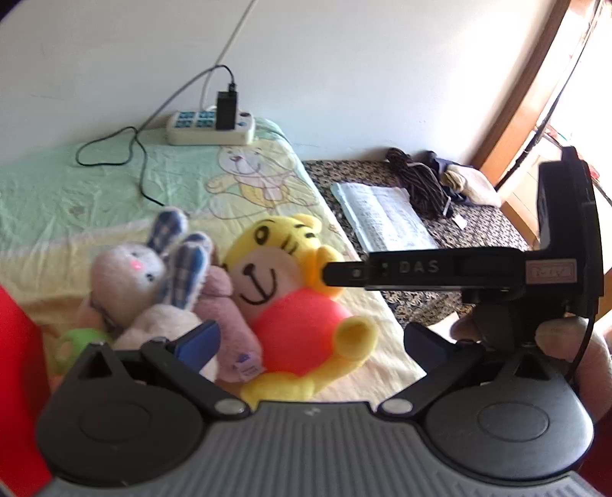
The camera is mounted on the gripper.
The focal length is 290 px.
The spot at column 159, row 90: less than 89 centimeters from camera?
Yes

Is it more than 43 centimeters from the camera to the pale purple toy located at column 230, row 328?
No

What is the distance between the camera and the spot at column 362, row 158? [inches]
31.6 inches

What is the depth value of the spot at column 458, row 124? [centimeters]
84.2 centimeters

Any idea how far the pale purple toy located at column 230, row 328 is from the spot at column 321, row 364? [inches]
2.9 inches

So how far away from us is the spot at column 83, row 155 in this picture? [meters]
0.358 meters

